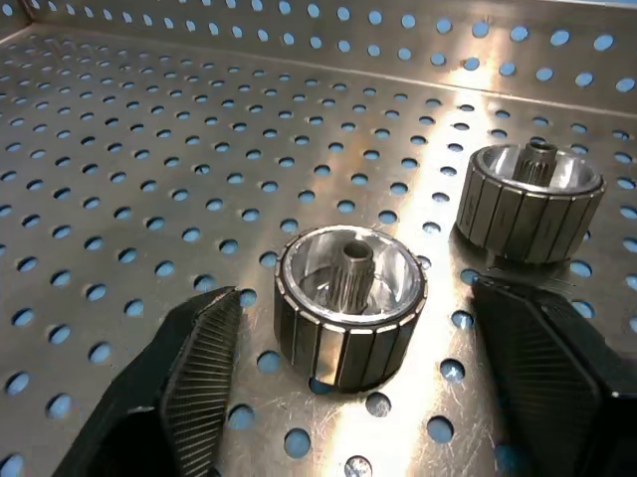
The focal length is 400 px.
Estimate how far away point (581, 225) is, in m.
0.113
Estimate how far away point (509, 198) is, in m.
0.112
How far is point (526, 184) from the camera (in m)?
0.111
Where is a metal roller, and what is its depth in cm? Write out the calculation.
Location: (531, 196)
Edge pixels: (516, 260), (545, 144)
Apparent size = sqrt((545 - 516)**2 + (260 - 144)**2) = 120 px
Physical size ~ 3.5 cm
Depth = focal length * physical size / apparent size = 400 * 3.5 / 120 = 11.7 cm
